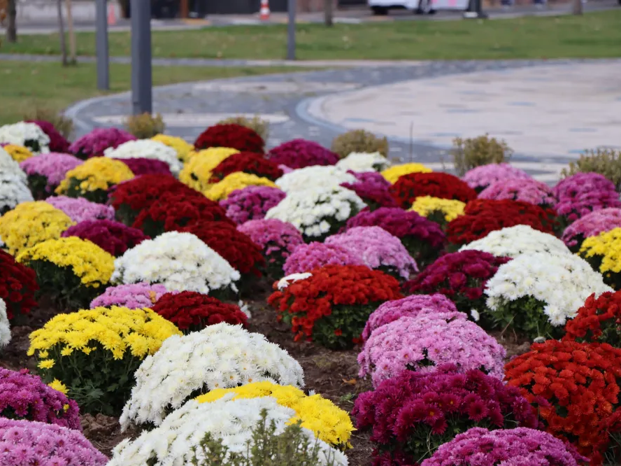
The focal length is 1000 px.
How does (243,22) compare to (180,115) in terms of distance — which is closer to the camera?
(180,115)

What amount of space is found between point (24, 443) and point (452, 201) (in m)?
6.01

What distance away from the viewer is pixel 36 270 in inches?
284

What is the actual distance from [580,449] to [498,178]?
5.88 m

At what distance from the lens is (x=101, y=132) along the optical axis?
40.7 feet

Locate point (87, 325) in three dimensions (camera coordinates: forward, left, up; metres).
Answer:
(5.49, 1.22, -0.51)

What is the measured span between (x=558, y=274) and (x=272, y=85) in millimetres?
16532

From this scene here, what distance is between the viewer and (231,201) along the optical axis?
9.35 meters

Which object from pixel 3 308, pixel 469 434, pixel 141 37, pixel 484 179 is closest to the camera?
pixel 469 434

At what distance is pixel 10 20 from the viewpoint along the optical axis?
33.3 m

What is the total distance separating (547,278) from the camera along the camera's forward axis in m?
6.60

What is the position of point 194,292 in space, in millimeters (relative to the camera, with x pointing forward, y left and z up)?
(6508, 754, -385)

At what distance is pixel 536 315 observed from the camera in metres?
6.64

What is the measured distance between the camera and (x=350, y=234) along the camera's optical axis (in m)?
7.91

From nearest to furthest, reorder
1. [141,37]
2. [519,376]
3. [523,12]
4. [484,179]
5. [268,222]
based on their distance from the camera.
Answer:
[519,376] → [268,222] → [484,179] → [141,37] → [523,12]

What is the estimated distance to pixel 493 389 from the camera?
4628 mm

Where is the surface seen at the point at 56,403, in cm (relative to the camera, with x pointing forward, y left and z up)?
(468, 119, -80)

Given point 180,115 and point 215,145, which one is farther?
point 180,115

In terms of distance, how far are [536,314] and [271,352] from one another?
2.31 meters

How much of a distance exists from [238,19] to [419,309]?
41229mm

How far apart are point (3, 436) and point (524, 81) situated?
21496mm

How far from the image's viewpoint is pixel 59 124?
1403 cm

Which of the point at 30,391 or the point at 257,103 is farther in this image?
the point at 257,103
